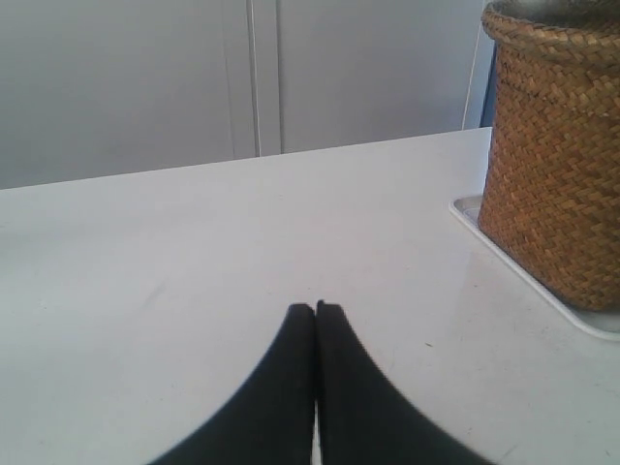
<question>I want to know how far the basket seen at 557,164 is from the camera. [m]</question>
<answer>0.380 m</answer>
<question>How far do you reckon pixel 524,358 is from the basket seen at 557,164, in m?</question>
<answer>0.156 m</answer>
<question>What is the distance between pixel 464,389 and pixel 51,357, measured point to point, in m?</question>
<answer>0.318 m</answer>
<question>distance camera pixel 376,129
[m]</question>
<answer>1.162 m</answer>
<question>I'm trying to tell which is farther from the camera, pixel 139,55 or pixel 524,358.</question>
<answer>pixel 139,55</answer>
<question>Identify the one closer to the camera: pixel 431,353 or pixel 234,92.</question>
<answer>pixel 431,353</answer>
